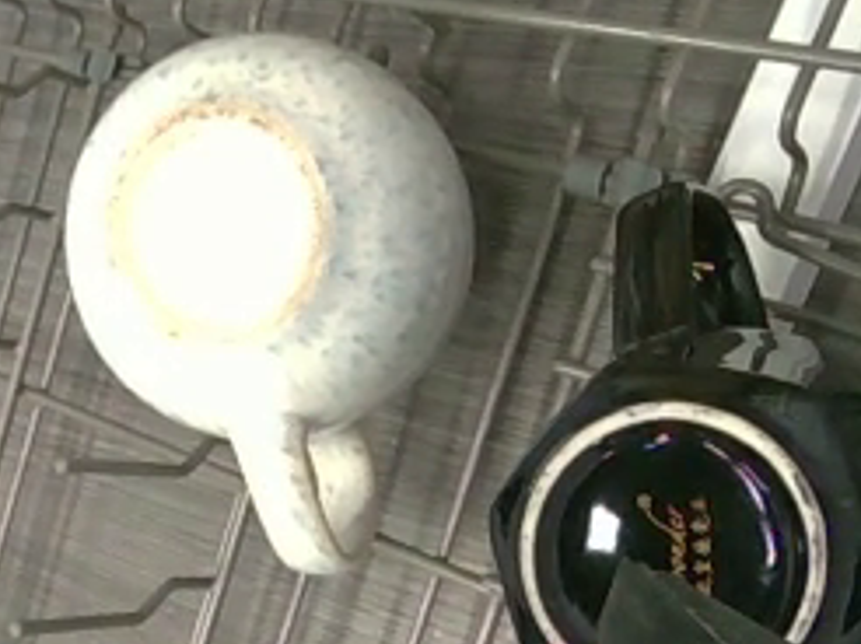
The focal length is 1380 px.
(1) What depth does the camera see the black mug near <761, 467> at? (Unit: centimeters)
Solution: The black mug near <761, 467> sits 19.8 cm from the camera.
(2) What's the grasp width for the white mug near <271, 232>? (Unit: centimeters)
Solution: The physical width of the white mug near <271, 232> comes out to 9.0 cm.
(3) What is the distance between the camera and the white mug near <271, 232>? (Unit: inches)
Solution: Seen from the camera, the white mug near <271, 232> lies at a depth of 11.5 in.
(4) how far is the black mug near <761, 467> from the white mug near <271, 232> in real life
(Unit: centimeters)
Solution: The real-world distance between the white mug near <271, 232> and the black mug near <761, 467> is approximately 12.6 cm.
